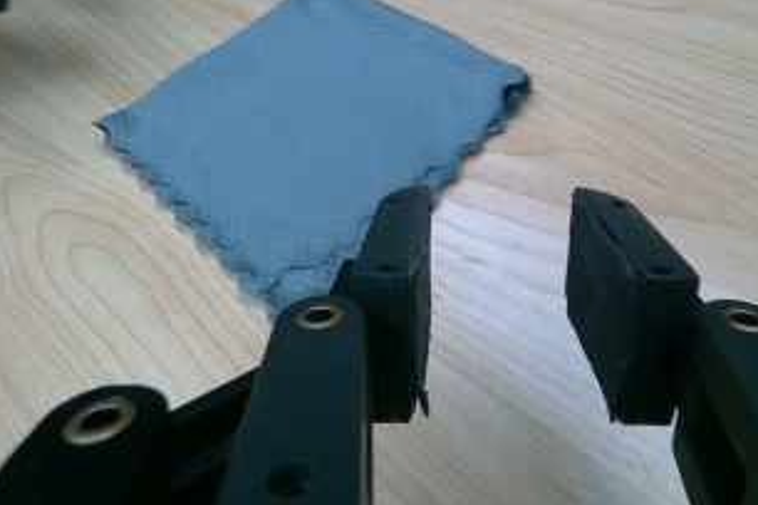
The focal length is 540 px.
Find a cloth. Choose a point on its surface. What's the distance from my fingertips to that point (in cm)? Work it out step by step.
Where the fingertips would meet: at (500, 246), depth ≈ 11.2 cm
Cloth: at (335, 110), depth ≈ 20.6 cm
Forward = object depth - fingertip depth = 20.6 - 11.2 = 9.4 cm
Right of the fingertips ≈ -5.5 cm
Down from the fingertips ≈ -4.7 cm
Straight-line distance = sqrt(forward^2 + right^2 + down^2) = sqrt(9.4^2 + (-5.5)^2 + (-4.7)^2) = 11.9 cm
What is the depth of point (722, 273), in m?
0.152
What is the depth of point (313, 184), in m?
0.183
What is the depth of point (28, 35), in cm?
25.7
